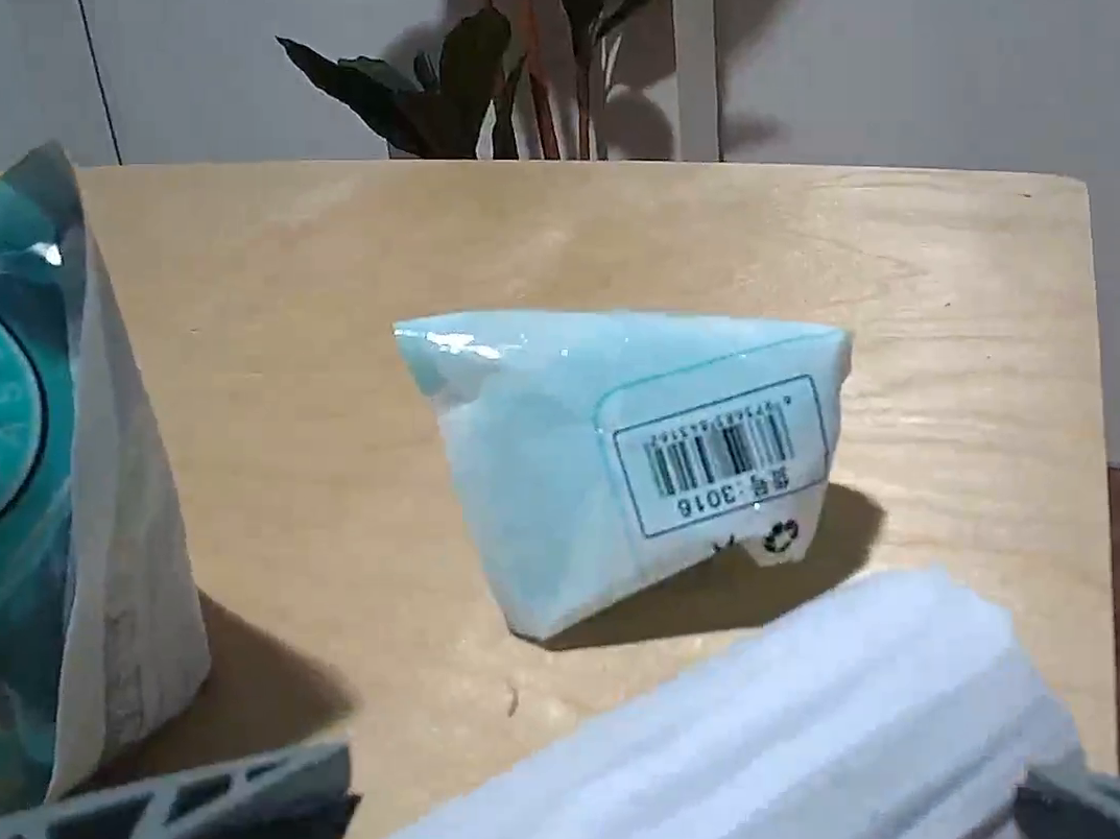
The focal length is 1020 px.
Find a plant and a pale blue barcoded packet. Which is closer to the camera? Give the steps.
Plant: at (422, 111), depth: about 123.2 cm
Pale blue barcoded packet: at (617, 441), depth: about 17.8 cm
Depths: 17.8 < 123.2
Closer: pale blue barcoded packet
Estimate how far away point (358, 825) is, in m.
0.152
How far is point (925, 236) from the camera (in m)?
0.368
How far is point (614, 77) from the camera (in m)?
1.423
